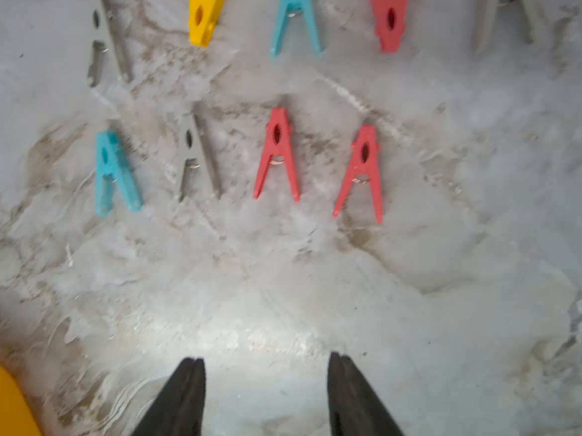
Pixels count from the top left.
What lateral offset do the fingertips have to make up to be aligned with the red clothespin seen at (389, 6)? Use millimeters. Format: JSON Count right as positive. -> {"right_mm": 66}
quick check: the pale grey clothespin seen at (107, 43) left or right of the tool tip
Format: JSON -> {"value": "left"}
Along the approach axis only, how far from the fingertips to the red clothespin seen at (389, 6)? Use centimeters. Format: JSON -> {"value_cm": 14.6}
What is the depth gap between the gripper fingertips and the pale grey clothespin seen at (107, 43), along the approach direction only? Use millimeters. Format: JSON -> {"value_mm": 173}
